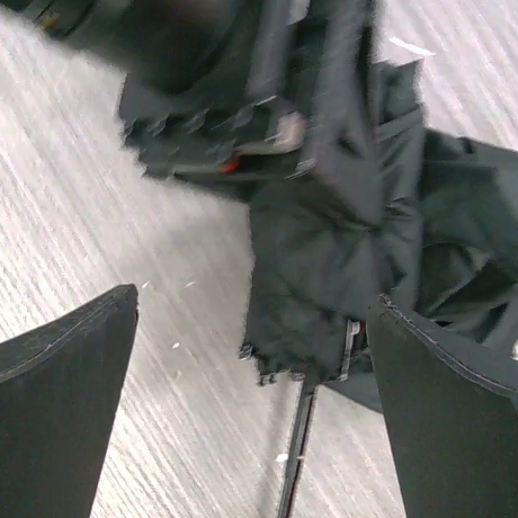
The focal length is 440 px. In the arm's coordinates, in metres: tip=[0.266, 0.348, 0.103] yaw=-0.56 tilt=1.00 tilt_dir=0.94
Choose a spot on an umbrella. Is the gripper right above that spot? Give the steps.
Umbrella: at (346, 259)
Going straight down, the gripper lands at: (233, 300)
Offset right in the picture ≈ 0.045 m
Offset up in the picture ≈ 0.017 m
Picture right, in the arm's axes = (cos(yaw), sin(yaw)) = (cos(-0.56), sin(-0.56)) = (0.847, -0.531)
Picture up, in the arm's axes = (-sin(yaw), cos(yaw)) = (0.531, 0.847)
Move = offset right * picture right + offset up * picture up = 0.045 * (0.847, -0.531) + 0.017 * (0.531, 0.847) = (0.047, -0.009) m
Target = tip + move = (0.266, 0.348) + (0.047, -0.009) = (0.313, 0.339) m
Distance to move = sqrt(0.047^2 + (-0.009)^2) = 0.048 m
Lined up (within 0.02 m)? 0.048 >= 0.02, so no
